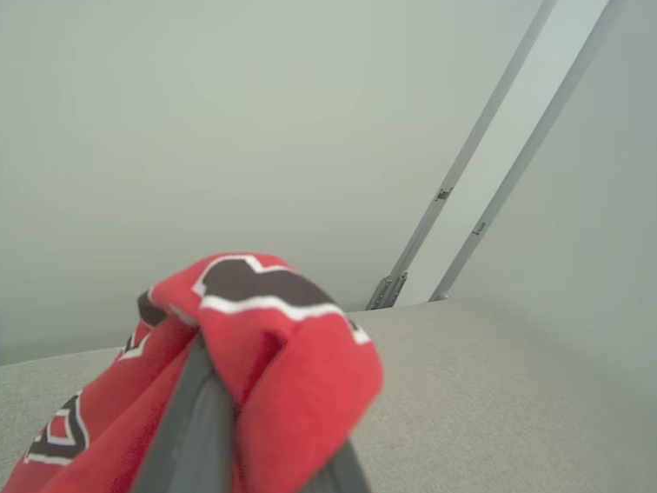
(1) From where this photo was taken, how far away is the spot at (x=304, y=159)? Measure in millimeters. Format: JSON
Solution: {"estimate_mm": 842}
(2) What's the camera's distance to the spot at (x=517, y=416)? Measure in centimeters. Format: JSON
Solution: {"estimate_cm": 60.1}
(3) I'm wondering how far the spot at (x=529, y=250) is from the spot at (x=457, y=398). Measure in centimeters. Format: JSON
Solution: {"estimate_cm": 53.4}
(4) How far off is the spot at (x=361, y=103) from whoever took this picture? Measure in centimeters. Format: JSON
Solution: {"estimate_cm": 85.3}
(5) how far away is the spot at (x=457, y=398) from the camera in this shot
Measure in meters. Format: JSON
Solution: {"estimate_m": 0.570}
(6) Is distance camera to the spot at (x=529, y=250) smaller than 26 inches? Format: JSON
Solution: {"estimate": false}
